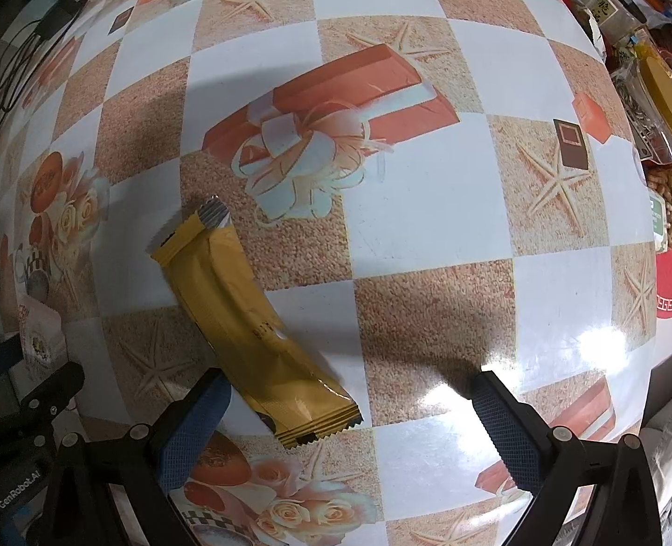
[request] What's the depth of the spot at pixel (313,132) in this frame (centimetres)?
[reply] 10.3 centimetres.
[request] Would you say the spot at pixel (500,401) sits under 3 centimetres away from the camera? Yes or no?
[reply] No.
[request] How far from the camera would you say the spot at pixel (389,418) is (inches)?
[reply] 4.3 inches.
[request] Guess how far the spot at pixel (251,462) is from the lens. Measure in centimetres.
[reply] 11.4 centimetres.
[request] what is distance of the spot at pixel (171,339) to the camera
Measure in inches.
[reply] 4.4 inches.
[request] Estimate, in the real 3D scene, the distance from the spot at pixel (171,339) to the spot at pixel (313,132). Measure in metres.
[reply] 0.107 metres.
